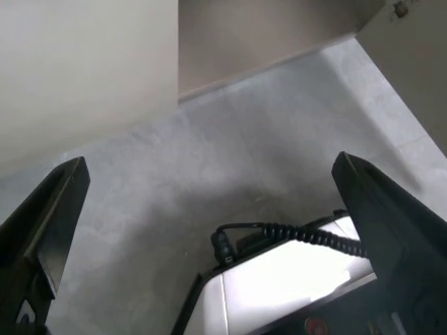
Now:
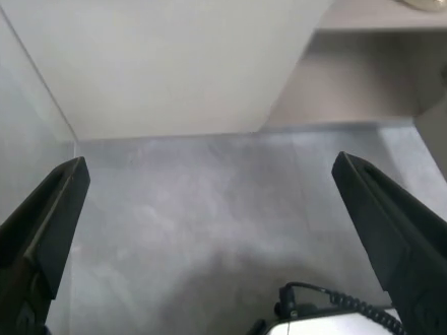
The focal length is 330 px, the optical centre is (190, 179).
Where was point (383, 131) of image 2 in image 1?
[325, 51]
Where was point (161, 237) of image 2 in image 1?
[108, 252]
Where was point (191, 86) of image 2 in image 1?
[54, 103]
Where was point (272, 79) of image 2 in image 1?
[156, 59]
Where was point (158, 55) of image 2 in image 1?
out of view
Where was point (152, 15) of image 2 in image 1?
out of view
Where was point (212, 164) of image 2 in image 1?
[141, 152]
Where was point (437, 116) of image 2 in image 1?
[380, 26]
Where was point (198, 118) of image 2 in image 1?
[92, 122]
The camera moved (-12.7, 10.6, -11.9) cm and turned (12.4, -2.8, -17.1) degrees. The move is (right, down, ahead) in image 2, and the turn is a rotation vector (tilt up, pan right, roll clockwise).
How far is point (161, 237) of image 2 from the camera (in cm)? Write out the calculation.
Same point in image 1: (108, 252)
Lens distortion: small
With the camera's turn undone = (108, 252) rotated by (-12.4, 2.8, 17.1) degrees = (90, 302)
Shift in x = 90 - 161 = -71 px
Pixels from centre = 90 - 190 = -100 px
Depth = (focal length × move right - pixels from centre × move ahead) / shift = (330 × (-12.7) - (-100) × (-11.9)) / (-71) = (-4191 - 1190) / (-71) = -5381 / (-71) = 75.8 cm
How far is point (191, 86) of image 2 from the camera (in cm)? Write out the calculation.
Same point in image 1: (54, 103)
Lens distortion: small
With the camera's turn undone = (54, 103) rotated by (-12.4, 2.8, 17.1) degrees = (93, 143)
Shift in x = 93 - 191 = -98 px
Pixels from centre = 93 - 190 = -97 px
Depth = (focal length × move right - pixels from centre × move ahead) / shift = (330 × (-12.7) - (-97) × (-11.9)) / (-98) = (-4191 - 1154.3) / (-98) = -5345.3 / (-98) = 54.5 cm
